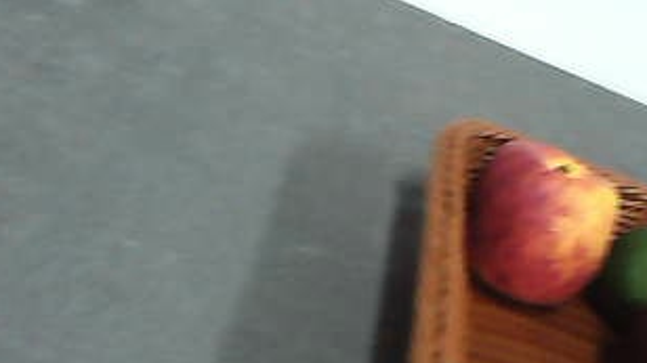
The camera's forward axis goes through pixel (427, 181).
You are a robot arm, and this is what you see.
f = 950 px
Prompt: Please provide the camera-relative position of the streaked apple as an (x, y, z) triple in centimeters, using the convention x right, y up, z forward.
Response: 5.1, -1.9, 42.3

